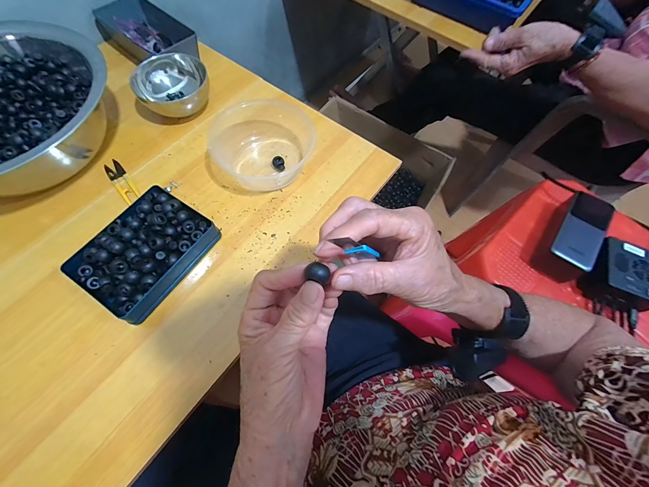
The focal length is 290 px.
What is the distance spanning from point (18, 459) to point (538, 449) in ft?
1.53

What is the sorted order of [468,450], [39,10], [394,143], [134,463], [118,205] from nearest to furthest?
[468,450]
[134,463]
[118,205]
[39,10]
[394,143]

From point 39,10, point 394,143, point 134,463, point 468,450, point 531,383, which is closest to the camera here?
point 468,450

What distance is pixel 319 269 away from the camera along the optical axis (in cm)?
20.2

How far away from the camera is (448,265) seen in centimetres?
22.0

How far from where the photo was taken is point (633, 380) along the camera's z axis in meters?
0.23

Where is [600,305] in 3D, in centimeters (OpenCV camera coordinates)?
(37.7, 8.5, 39.3)

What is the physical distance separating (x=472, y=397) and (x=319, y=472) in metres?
0.16

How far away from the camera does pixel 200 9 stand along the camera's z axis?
2.113ft

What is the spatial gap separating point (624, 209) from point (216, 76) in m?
1.57

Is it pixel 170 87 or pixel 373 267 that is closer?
pixel 373 267

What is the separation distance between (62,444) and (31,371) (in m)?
0.09

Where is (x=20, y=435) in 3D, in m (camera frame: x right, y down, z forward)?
(-0.307, 0.194, 0.290)

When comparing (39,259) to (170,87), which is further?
(170,87)

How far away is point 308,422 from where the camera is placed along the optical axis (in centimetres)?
20.7

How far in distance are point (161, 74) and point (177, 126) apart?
7.7 cm

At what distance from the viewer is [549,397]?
32.0 cm

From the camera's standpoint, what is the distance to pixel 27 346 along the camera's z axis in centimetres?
32.6

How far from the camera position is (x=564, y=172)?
2.296ft

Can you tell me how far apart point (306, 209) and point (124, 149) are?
0.972 ft

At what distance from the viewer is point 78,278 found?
0.32 meters

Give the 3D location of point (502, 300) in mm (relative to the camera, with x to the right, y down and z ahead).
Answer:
(168, 53, 271)

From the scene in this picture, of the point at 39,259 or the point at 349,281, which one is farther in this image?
the point at 39,259
